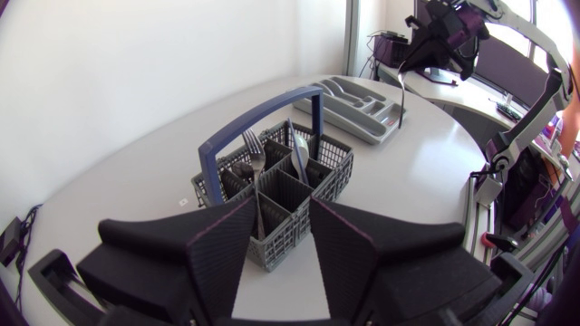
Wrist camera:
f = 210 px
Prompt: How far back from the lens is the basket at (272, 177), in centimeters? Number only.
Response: 29.5

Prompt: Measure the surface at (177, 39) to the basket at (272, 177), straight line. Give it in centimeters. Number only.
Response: 59.5

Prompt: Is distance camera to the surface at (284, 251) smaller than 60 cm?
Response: yes

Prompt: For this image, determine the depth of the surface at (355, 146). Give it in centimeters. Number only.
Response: 52.1

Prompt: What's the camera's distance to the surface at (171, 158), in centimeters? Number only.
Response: 50.5

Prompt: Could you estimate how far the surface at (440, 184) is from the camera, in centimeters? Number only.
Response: 39.0

